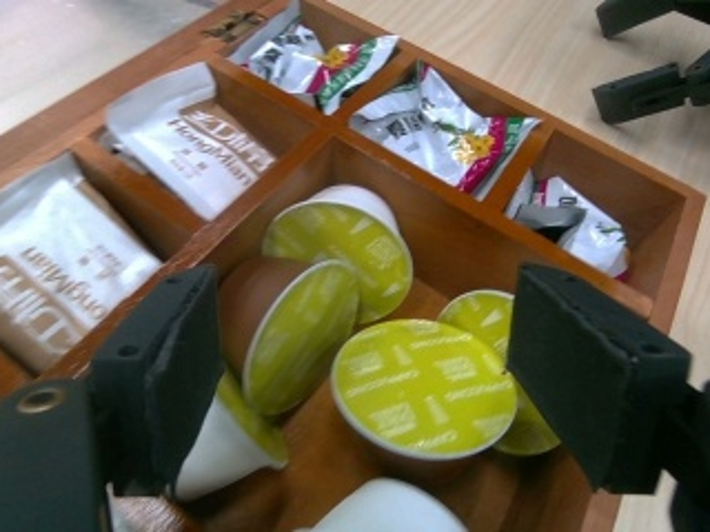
Let me know whether point column 648, row 171 is farther from the camera than 0.4 meters. No.
Determine whether point column 378, row 140 is positioned at a distance of less than 0.4 meters from the camera. Yes.
How far is point column 32, row 147 from where the picture was taken? 0.152 meters.
What's the camera's distance to point column 433, row 446? 0.127 meters.
I wonder if point column 165, row 220 is further away from the camera than point column 429, row 91. No.
Give an estimate of the distance between point column 433, row 446 and point column 378, row 140. 0.110 meters.
How much is the distance from point column 429, row 91 to point column 648, row 171? 0.090 meters.
Report the depth value at point column 7, row 174. 0.142 meters.
